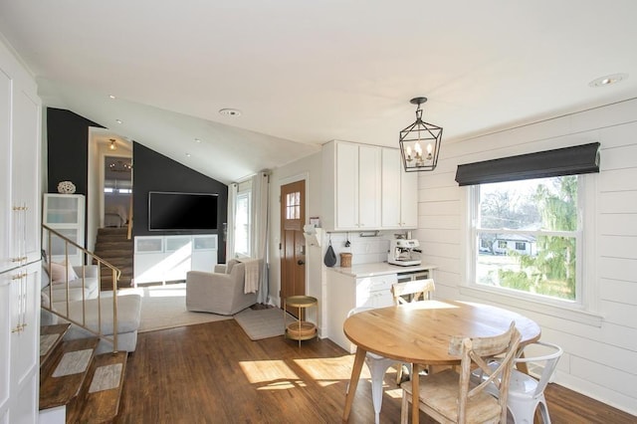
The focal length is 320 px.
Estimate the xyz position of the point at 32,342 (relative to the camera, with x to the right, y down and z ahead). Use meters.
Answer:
(-1.71, 0.78, 1.90)

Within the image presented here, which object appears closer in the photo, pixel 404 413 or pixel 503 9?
pixel 503 9

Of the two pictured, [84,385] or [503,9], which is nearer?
[503,9]

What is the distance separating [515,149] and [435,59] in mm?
1863

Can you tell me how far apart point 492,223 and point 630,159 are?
1.26 metres

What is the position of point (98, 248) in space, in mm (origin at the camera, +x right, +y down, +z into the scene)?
(-5212, 859, 7504)

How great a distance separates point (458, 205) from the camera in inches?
148

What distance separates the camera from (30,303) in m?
1.87

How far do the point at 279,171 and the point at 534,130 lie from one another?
355 cm

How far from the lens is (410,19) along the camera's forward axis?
1.49m

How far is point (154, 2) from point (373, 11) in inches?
37.7

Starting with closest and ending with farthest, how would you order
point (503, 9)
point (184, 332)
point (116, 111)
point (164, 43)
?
point (503, 9), point (164, 43), point (184, 332), point (116, 111)

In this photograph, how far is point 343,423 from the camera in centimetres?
229

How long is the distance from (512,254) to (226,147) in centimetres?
424

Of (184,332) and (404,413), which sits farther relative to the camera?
(184,332)

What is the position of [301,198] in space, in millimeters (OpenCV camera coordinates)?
(-251, -193, 4566)

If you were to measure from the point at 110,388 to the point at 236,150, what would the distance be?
11.5ft

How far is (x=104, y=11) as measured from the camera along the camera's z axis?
4.73 feet

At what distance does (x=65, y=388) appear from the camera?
229cm

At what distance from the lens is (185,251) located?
25.1 ft

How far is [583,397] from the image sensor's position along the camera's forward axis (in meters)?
2.62

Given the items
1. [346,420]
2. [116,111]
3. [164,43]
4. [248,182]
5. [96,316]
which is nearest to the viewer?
[164,43]

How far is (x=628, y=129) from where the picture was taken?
248cm
